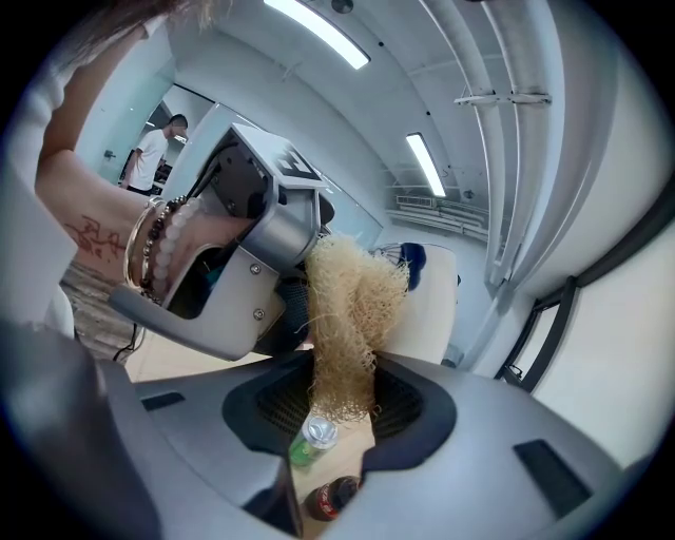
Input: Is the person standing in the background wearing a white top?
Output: Yes, the person in the background is wearing a white top.
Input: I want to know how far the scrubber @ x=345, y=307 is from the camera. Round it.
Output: 0.08 meters
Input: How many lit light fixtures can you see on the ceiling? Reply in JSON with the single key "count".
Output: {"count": 2}
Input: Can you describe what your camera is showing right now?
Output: A pale, straw-coloured fibrous bundle is held between my gripper's dark fingers above a light wooden surface with a green and silver can and a dark drink container, while a tattooed arm with bracelets reaches into a grey device in a white room.
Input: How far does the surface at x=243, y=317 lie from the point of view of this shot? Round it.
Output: 0.08 meters
